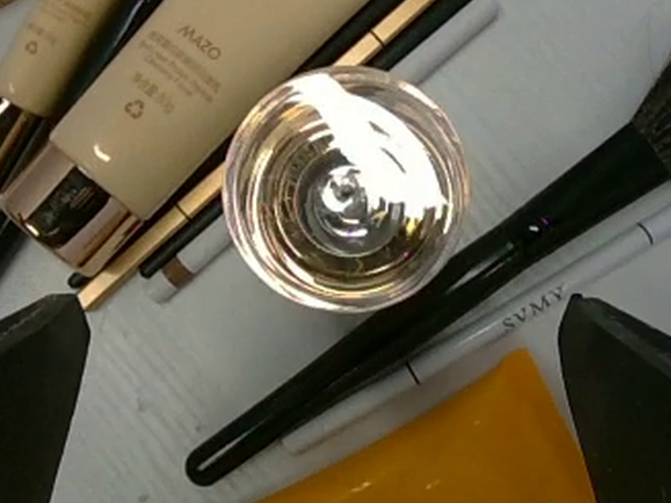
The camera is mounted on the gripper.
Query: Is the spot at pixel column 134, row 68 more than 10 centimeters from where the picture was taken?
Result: Yes.
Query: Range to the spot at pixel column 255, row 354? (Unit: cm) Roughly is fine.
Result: 23 centimeters.
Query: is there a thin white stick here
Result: Yes.
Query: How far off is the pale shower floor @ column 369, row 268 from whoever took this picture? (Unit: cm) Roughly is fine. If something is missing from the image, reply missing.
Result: missing
